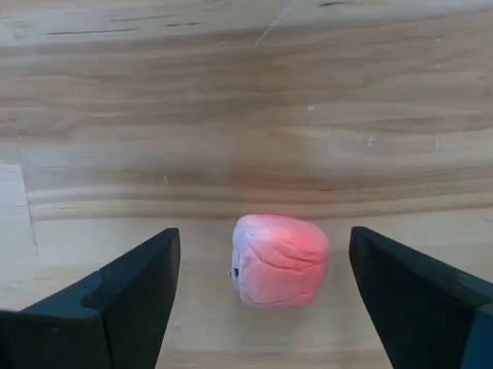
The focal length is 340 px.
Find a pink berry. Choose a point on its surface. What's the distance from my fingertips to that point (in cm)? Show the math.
Where the fingertips would meet: pixel (267, 242), depth ≈ 10.9 cm
Pink berry: pixel (281, 260), depth ≈ 9.8 cm
Forward = object depth - fingertip depth = 9.8 - 10.9 = -1.1 cm
Right of the fingertips ≈ 0.3 cm
Down from the fingertips ≈ 0.3 cm
Distance = √(forward² + right² + down²) = √((-1.1)² + 0.3² + 0.3²) = 1.2 cm
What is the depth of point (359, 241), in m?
0.097
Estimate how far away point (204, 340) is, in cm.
12.2
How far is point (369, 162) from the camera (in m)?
0.109
